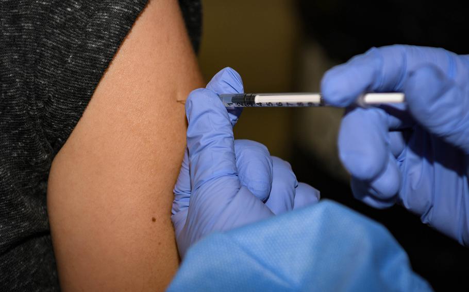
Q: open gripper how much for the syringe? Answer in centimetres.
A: 0.7 cm
